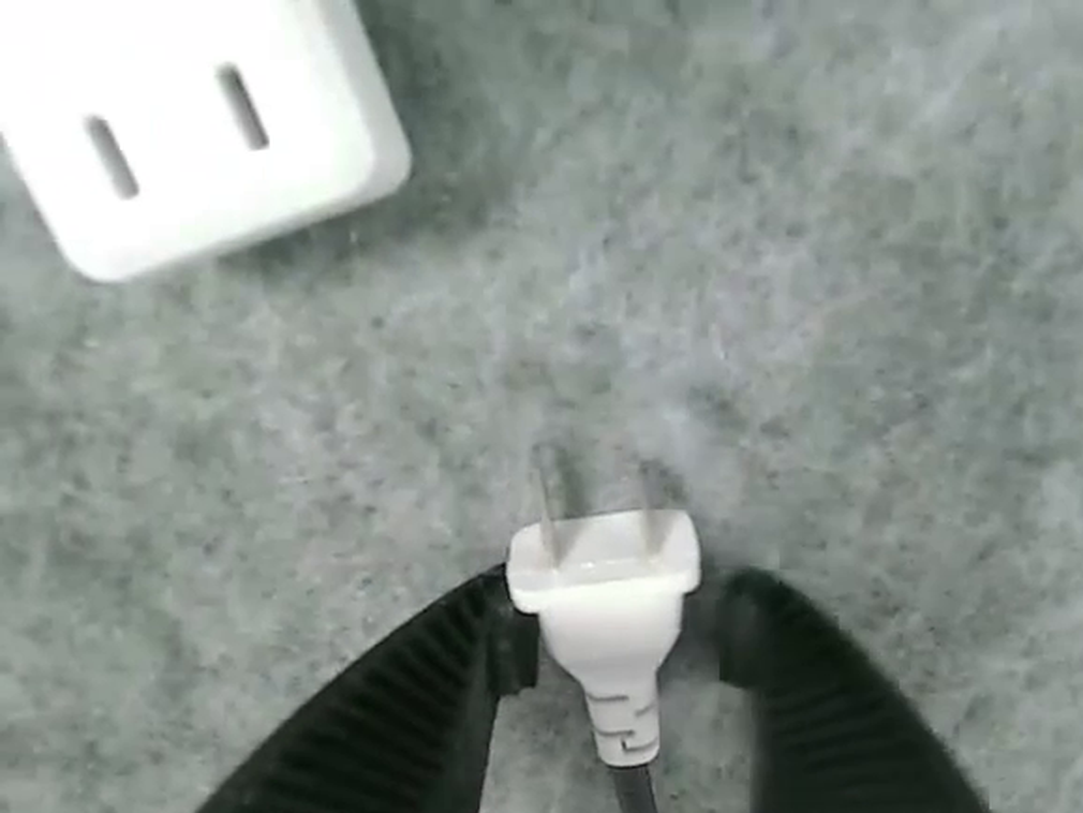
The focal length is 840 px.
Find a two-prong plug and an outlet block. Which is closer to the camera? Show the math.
Two-prong plug: pixel (604, 583), depth ≈ 10.5 cm
Outlet block: pixel (188, 133), depth ≈ 7.1 cm
Comparison: 7.1 < 10.5
Closer: outlet block
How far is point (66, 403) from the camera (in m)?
0.101
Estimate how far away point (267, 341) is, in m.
0.102
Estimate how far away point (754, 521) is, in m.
0.120
